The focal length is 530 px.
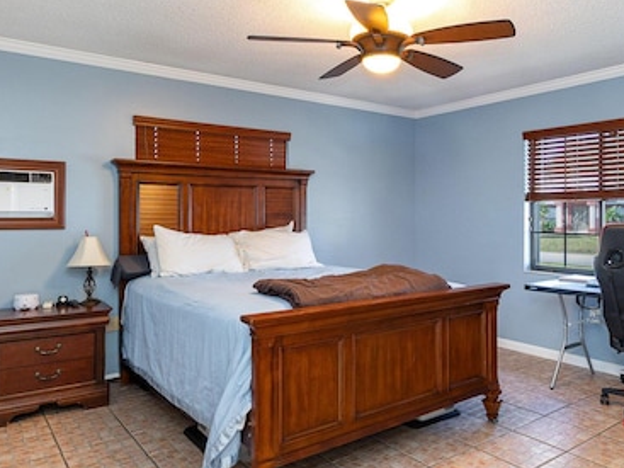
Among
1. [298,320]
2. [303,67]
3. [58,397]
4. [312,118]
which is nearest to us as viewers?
[298,320]

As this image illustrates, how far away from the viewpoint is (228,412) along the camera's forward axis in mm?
2370

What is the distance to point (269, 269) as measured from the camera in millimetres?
4344

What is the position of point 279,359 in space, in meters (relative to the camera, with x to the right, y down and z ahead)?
(-0.13, 0.56, 2.37)

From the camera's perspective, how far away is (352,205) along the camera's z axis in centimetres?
554

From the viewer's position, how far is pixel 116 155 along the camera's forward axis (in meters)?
4.34

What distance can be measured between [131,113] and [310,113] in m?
1.67

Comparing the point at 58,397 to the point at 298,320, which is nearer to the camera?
the point at 298,320

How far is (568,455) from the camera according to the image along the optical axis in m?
2.73

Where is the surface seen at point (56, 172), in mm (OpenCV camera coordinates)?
(-1828, -445, 4096)

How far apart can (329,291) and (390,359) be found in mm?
507

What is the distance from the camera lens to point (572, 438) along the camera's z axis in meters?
2.94

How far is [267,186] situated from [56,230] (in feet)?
5.65

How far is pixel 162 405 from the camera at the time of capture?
12.4ft

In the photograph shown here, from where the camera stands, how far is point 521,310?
15.8 ft

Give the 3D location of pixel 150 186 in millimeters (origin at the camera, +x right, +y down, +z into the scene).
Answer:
(-1270, -381, 4422)

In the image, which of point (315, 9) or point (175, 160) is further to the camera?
point (175, 160)

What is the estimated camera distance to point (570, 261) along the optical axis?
4.56m

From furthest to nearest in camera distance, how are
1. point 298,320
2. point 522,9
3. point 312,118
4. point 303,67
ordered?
point 312,118
point 303,67
point 522,9
point 298,320

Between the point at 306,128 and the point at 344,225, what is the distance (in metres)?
1.05

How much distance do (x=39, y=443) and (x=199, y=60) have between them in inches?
111

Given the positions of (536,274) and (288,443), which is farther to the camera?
(536,274)

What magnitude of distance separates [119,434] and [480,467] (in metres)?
2.10
